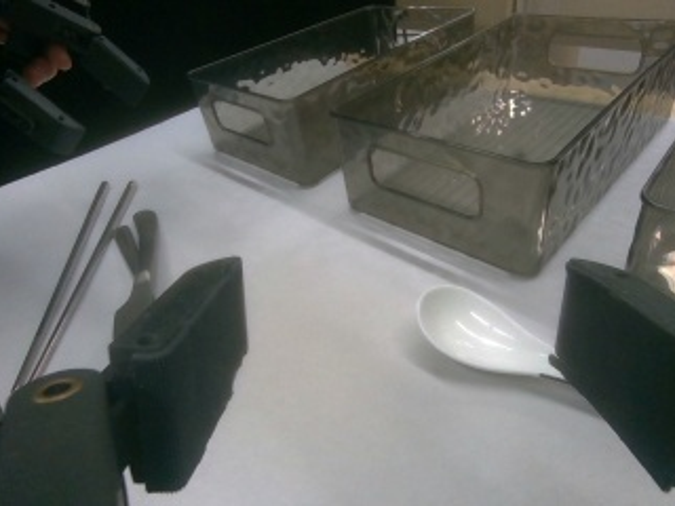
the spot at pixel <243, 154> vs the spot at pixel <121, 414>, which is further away The spot at pixel <243, 154>.
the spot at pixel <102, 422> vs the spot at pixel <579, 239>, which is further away The spot at pixel <579, 239>.
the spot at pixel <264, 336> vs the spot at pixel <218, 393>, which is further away The spot at pixel <264, 336>.
